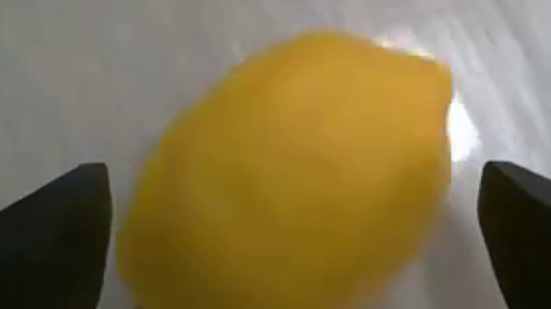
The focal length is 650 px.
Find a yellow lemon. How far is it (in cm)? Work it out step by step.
Location: (292, 186)
Edges: (212, 92), (378, 291)
Size in pixels = sqrt((378 - 212)^2 + (291 - 92)^2) = 259 px
Real size ≈ 4.2 cm
Distance = focal length * real size / size in pixels = 650 * 4.2 / 259 = 10.5 cm
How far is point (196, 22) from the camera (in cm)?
16.0
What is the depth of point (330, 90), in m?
0.100
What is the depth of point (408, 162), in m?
0.100
